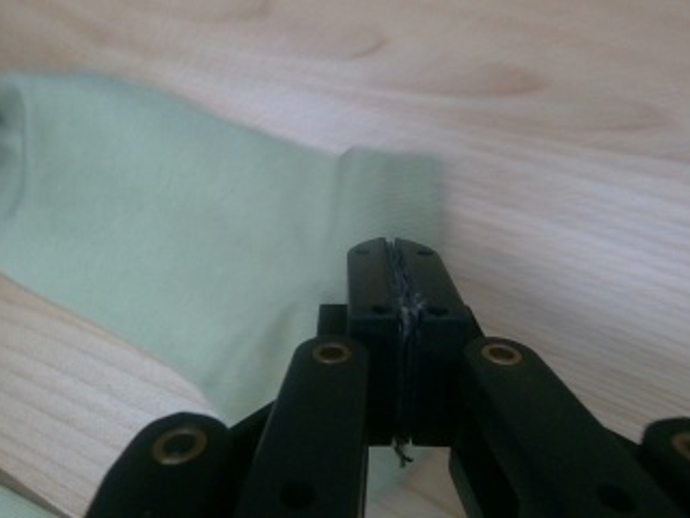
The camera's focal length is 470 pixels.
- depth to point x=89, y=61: 164 millimeters.
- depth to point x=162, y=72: 160 millimeters.
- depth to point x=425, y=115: 145 millimeters.
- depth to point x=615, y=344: 126 millimeters.
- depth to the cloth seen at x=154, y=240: 110 millimeters.
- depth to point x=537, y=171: 138 millimeters.
